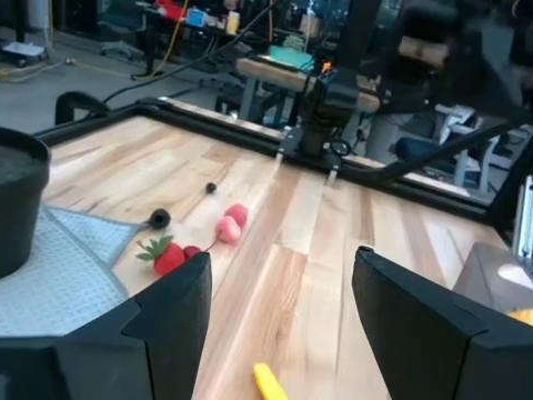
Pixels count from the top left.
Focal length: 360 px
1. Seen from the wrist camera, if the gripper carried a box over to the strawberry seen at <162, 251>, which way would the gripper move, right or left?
Left
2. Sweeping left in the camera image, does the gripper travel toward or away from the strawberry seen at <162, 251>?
Toward
